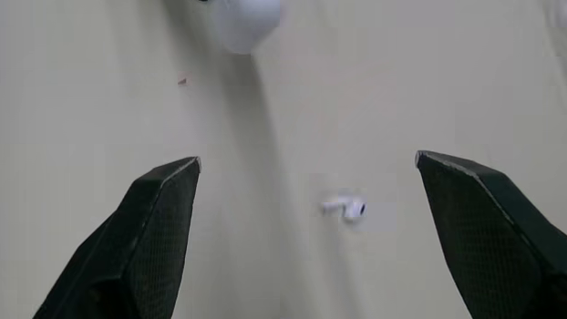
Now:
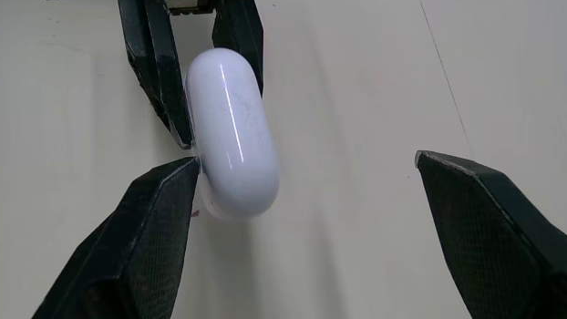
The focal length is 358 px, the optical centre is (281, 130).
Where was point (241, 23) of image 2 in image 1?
out of view
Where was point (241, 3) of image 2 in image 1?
out of view
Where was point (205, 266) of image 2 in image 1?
[205, 128]
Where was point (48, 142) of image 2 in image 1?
[61, 34]
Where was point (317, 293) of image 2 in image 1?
[302, 148]
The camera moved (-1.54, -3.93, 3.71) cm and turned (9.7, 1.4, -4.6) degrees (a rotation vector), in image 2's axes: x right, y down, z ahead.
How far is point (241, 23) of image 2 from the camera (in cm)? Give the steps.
Match in image 1: out of view, so can't triangulate
Depth by eye ≈ 14.8 cm
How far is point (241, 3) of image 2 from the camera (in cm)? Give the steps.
Match in image 1: out of view, so can't triangulate
Depth by eye ≈ 15.0 cm
